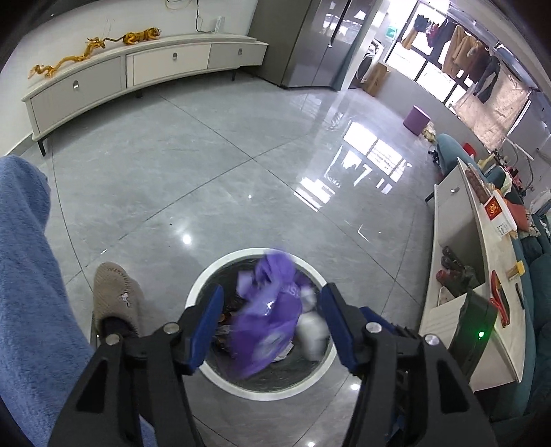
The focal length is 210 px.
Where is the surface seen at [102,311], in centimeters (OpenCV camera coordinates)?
(-39.3, 18.3, 34.3)

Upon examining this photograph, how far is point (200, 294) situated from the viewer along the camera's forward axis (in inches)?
11.49

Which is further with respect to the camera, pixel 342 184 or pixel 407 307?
pixel 342 184

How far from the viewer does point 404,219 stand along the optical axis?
100.2 centimetres

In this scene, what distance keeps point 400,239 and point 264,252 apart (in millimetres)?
840

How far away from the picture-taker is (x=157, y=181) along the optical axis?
0.69 m

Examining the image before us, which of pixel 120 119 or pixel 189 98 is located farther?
pixel 189 98

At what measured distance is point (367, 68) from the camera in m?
2.22

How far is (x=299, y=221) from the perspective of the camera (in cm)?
77.1

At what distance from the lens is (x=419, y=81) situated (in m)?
2.15

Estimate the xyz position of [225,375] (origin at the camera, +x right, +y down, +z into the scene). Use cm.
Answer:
(-6.9, 21.0, 25.1)

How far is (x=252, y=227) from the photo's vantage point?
2.292 ft

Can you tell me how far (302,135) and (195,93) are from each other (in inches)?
30.90

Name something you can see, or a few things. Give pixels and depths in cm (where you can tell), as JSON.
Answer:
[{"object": "bin", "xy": [262, 387], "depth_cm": 25.4}, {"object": "floor", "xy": [241, 179], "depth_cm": 80.6}, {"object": "crumpled purple plastic bag", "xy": [265, 327]}, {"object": "slipper", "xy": [117, 296], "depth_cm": 38.6}]

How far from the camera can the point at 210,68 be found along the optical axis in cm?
113.9

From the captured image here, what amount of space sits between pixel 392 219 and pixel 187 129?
1.13 metres

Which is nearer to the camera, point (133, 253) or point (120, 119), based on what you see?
point (133, 253)

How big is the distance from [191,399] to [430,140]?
12.848 feet
